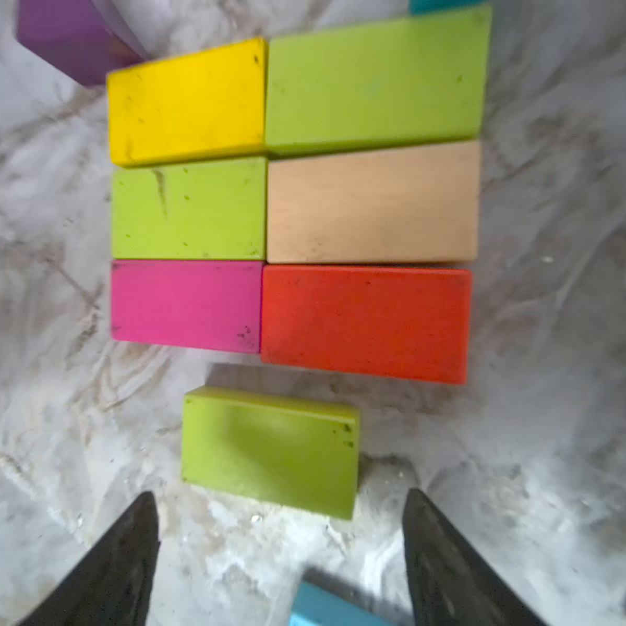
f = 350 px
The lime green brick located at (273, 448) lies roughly 2.1 cm from the fingertips.
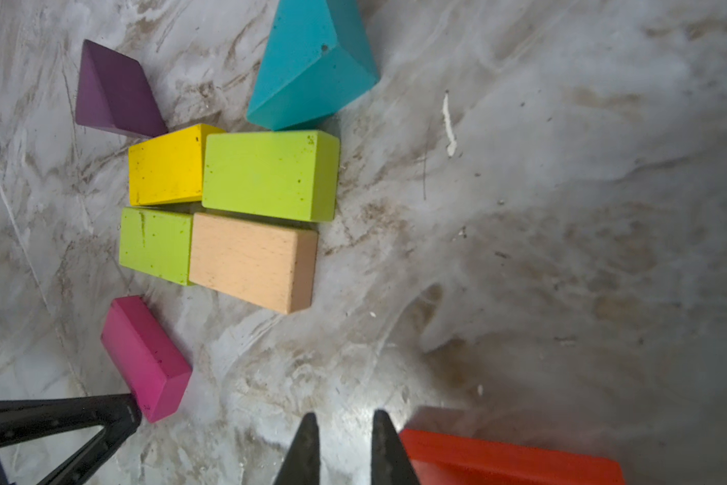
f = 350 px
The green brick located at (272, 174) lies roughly 8.3 cm from the fingertips.
